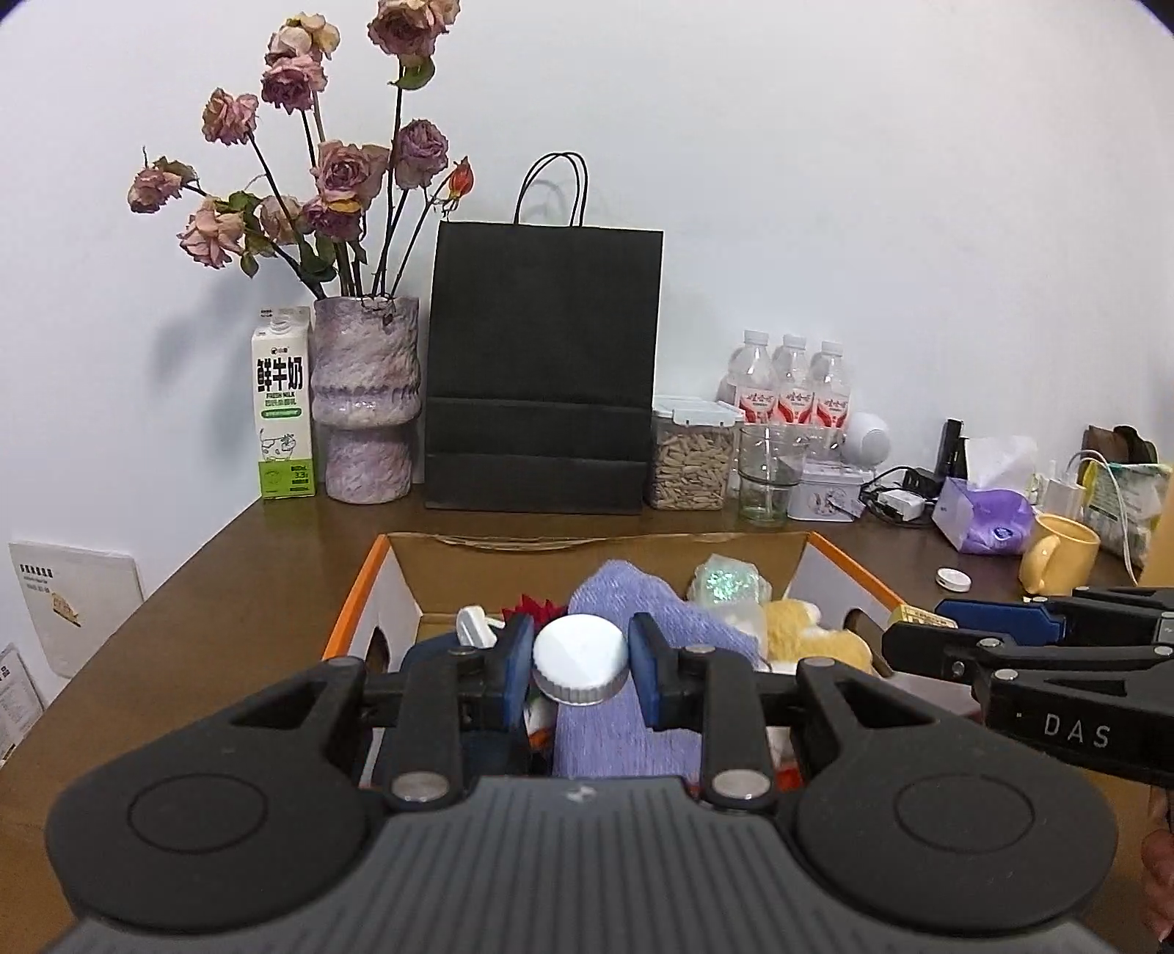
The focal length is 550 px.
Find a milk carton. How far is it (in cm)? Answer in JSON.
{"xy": [281, 408], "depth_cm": 57.1}
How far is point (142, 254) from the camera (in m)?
0.560
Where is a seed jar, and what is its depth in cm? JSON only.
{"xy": [690, 456], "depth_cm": 63.0}
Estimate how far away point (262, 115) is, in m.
0.526
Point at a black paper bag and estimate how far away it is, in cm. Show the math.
Pixel: (544, 368)
Edges: (535, 512), (547, 226)
Span in the image = √((547 − 535)² + (512 − 226)²) = 286 px
Physical span ≈ 32.0 cm
Distance = focal length × physical span / span in the image = 550 × 32.0 / 286 = 61.5 cm
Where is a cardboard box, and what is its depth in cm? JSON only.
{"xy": [822, 569], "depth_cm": 38.2}
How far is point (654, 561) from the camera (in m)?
0.388
